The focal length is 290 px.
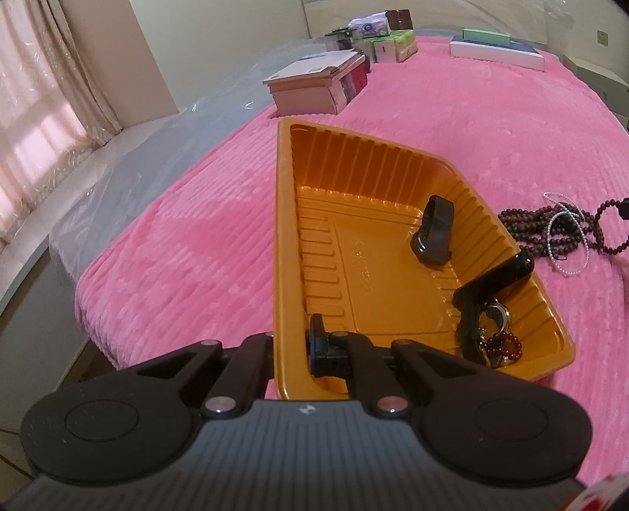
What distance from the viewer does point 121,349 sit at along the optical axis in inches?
11.03

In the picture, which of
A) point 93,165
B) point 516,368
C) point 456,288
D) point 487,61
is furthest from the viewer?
point 93,165

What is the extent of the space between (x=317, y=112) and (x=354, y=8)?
1.519 meters

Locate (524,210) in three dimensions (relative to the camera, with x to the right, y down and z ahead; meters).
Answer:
(0.253, -0.045, 0.271)

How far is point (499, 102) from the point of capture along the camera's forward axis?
475 millimetres

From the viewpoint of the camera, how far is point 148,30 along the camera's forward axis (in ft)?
2.634

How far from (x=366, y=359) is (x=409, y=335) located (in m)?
0.122

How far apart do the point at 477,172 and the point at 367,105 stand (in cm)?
31.8

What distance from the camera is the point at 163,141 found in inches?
31.46

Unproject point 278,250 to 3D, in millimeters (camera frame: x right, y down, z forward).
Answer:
(-14, 1, 140)

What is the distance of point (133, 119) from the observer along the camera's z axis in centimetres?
129.1

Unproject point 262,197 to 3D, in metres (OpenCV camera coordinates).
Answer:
(-0.069, -0.076, 0.420)

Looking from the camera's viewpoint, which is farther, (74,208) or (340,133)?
(74,208)

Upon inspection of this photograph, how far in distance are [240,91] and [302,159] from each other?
871 mm

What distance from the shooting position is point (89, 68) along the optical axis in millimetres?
1069

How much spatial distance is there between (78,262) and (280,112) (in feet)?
1.868

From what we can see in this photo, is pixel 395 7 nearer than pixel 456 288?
No

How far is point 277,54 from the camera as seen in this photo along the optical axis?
1.354 metres

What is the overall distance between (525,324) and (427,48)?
3.784 ft

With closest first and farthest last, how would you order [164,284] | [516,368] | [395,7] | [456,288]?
[516,368] < [456,288] < [164,284] < [395,7]

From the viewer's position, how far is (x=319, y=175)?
0.277m

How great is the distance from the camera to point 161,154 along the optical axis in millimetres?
723

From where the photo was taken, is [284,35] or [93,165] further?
[284,35]
